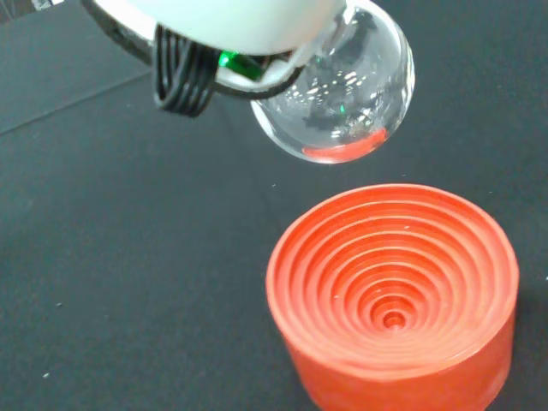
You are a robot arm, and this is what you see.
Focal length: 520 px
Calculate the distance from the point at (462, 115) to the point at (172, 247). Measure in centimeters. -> 21.0 cm
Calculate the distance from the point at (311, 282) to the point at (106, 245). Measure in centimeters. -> 16.5 cm
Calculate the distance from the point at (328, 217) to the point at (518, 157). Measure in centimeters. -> 14.3 cm
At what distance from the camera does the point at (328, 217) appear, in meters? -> 0.241 m
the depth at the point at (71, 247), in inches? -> 13.5 in
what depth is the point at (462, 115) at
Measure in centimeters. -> 35.3 cm
